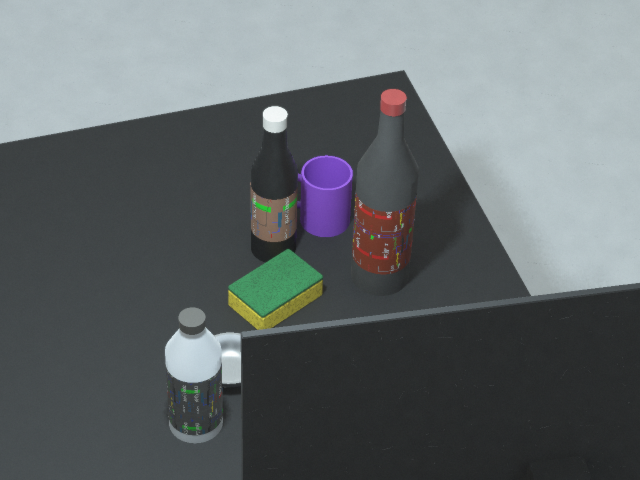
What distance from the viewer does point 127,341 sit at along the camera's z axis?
6.738 ft

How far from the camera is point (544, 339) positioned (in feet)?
4.787

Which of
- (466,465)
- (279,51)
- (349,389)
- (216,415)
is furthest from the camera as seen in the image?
(279,51)

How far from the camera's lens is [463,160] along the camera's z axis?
11.031 feet

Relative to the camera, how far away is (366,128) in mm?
2357

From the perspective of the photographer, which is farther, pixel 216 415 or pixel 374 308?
pixel 374 308

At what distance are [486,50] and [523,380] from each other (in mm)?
2206

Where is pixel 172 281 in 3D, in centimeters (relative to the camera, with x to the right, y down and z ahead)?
(-19.1, 5.4, 213.0)

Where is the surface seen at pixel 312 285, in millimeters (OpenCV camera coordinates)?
(-10, 58, 2088)

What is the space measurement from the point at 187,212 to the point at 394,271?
0.312 m

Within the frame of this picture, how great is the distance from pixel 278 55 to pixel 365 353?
2226mm

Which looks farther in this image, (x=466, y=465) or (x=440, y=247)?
(x=440, y=247)

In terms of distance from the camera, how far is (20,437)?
6.368 feet

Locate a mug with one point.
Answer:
[325, 196]

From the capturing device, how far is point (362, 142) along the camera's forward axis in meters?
2.335

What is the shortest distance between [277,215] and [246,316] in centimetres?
13.5

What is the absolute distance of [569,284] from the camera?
10.233ft

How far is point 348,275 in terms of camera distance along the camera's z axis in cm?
214.7
